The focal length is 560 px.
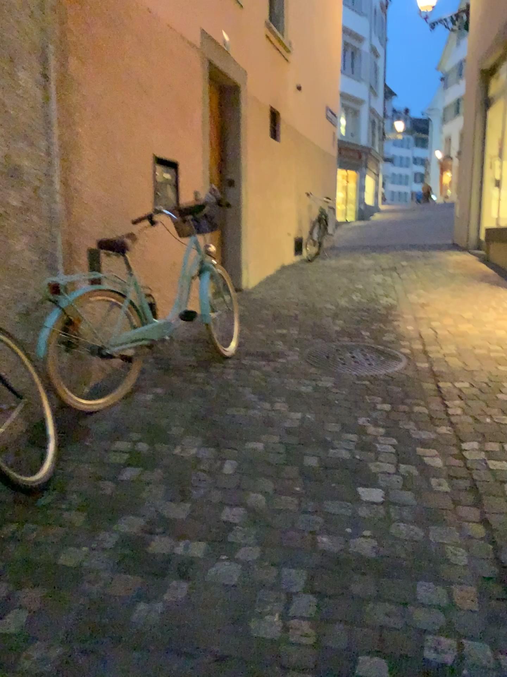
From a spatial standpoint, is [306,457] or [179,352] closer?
[306,457]

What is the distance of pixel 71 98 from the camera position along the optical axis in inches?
117

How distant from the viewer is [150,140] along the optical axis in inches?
157

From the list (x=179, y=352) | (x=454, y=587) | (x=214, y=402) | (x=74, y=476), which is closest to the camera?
(x=454, y=587)

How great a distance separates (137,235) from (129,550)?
2475 millimetres

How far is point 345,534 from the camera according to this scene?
6.27ft

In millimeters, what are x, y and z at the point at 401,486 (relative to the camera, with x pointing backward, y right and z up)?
(-2201, 588, -614)

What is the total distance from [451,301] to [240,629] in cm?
406

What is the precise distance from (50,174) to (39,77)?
45 cm

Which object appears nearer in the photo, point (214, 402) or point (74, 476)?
point (74, 476)

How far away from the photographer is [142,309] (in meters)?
3.16

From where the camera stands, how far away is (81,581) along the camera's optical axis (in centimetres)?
170

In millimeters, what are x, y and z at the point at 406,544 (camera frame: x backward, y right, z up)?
(-1857, 514, -711)

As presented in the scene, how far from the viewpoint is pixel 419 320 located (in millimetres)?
4477

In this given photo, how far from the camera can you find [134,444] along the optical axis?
2512 mm

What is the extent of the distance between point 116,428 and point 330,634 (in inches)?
59.4

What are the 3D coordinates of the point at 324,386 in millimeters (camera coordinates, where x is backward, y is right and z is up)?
(-3180, 413, -314)

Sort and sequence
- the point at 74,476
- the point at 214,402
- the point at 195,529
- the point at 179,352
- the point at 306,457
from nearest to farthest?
the point at 195,529 < the point at 74,476 < the point at 306,457 < the point at 214,402 < the point at 179,352

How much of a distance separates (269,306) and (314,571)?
3277 mm

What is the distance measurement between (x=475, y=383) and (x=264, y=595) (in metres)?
2.07

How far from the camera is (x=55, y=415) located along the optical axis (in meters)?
2.77

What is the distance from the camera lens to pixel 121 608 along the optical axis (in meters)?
1.60

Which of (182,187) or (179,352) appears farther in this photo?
(182,187)
